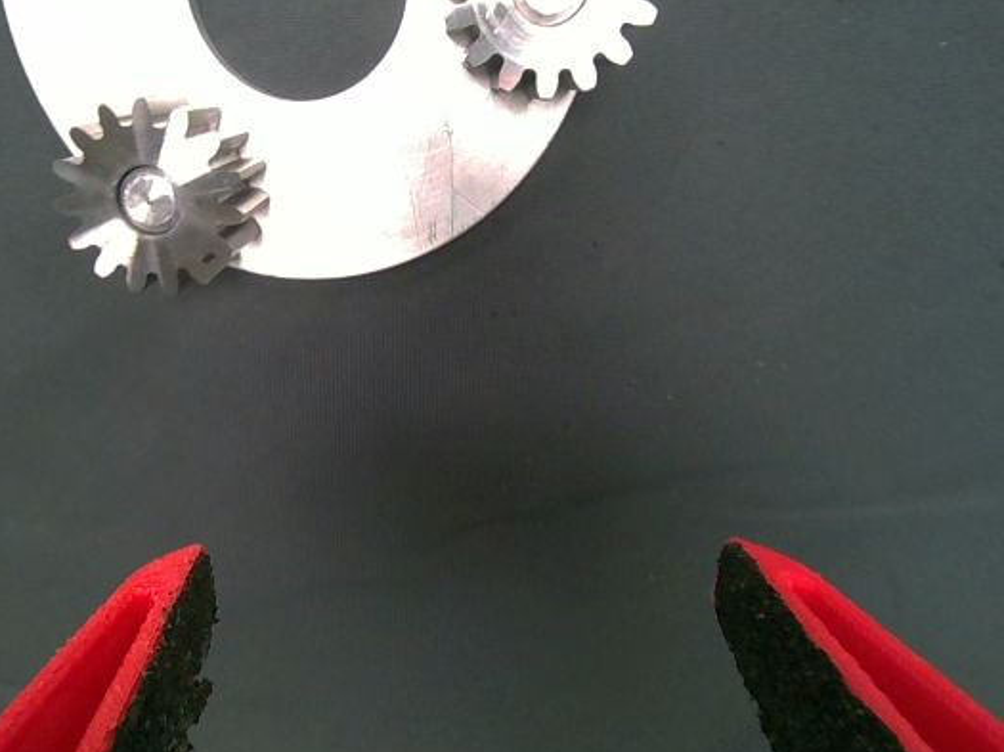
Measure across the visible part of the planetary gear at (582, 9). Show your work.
Actual size ≈ 4.2 cm
Edge pixels: (456, 9), (654, 9)
Size in pixels = 654 - 456 = 198 px
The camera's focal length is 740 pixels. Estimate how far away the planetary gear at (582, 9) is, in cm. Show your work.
Distance = focal length × actual size / size in pixels = 740 × 4.2 / 198 = 15.7 cm
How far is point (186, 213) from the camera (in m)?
0.15
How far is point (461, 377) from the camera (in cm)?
20.4
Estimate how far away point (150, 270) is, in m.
0.16
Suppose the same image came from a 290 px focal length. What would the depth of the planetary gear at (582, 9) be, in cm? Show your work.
Distance = focal length × actual size / size in pixels = 290 × 4.2 / 198 = 6.2 cm
